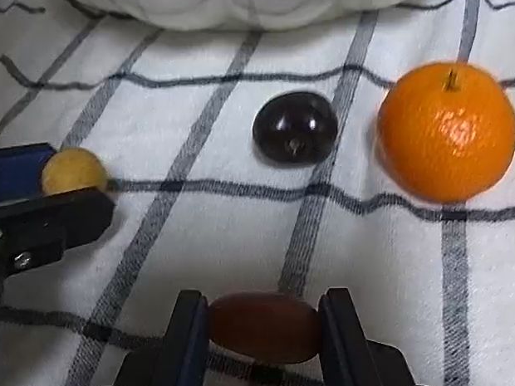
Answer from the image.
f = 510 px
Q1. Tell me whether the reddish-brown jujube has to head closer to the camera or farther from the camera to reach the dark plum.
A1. farther

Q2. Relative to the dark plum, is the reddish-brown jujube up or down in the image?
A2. down

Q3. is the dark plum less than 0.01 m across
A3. no

